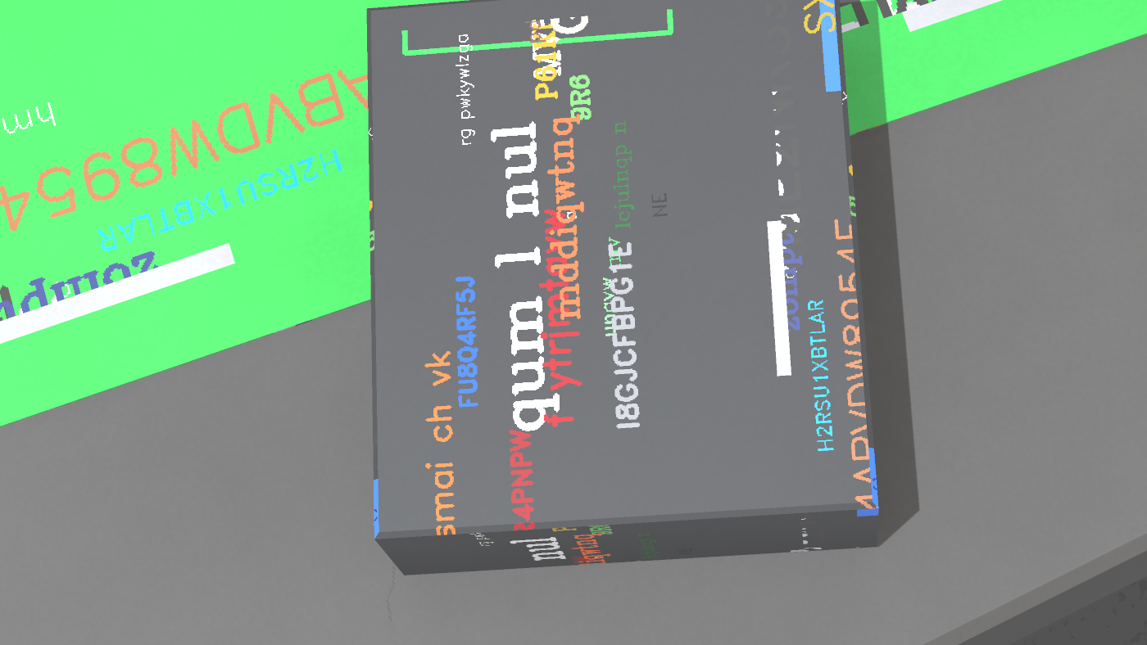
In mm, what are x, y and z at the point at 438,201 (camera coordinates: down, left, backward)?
(-18, 20, -374)

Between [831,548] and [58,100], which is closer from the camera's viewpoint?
[831,548]

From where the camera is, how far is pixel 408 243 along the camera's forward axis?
373 millimetres

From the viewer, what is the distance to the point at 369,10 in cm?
38.5

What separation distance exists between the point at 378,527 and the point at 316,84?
0.283ft

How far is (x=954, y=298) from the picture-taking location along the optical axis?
39.0 cm

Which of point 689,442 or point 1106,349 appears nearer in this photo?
point 689,442

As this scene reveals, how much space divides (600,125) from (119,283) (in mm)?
85

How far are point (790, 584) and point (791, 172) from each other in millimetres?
62

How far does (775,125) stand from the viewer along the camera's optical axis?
0.372 metres

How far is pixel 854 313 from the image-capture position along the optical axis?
363 millimetres

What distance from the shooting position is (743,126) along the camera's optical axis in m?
0.373

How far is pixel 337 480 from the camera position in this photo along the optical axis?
39.2cm

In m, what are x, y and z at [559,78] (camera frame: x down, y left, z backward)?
(-0.037, 0.002, -0.378)

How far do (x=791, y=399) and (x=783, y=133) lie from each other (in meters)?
0.041

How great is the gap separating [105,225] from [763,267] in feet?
0.366

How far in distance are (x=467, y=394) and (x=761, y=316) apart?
44 mm

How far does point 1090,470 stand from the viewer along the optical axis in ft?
1.246

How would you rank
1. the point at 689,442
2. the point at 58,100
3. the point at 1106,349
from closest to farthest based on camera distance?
the point at 689,442
the point at 1106,349
the point at 58,100

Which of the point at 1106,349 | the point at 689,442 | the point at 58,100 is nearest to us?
the point at 689,442

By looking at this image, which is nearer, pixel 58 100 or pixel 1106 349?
pixel 1106 349

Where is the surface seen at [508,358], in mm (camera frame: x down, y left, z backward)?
(5, 9, -366)

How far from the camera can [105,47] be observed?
1.370 feet
